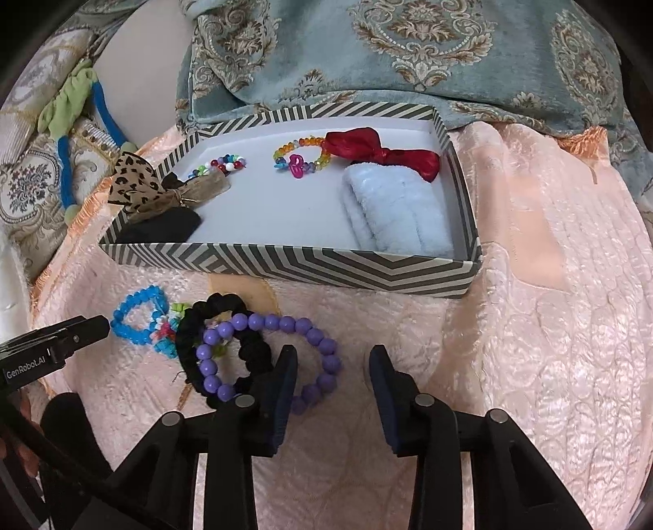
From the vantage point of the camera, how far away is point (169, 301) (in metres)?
0.17

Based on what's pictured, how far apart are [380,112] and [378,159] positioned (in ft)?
0.35

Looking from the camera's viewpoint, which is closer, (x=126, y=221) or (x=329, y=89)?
(x=126, y=221)

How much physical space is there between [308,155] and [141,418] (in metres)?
0.28

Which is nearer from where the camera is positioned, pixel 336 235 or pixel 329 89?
pixel 336 235

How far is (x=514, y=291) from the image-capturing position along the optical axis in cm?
12.4

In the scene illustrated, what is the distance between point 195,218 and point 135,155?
90 millimetres

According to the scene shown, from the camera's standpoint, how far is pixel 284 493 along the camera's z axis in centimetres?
8.9

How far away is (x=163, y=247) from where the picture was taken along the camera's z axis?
0.15 metres

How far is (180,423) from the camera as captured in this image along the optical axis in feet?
0.20

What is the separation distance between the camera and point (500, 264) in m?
0.12

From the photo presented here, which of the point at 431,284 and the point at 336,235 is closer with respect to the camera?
the point at 431,284

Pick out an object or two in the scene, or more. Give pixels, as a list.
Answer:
- purple bead bracelet (269, 359)

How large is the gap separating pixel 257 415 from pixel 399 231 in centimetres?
10.5

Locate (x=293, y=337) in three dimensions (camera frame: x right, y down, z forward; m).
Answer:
(-0.019, 0.026, 0.136)

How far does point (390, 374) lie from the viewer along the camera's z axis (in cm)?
9.0

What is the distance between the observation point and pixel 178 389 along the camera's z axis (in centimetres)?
12.6

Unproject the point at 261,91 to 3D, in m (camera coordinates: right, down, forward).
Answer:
(-0.118, -0.348, 0.327)
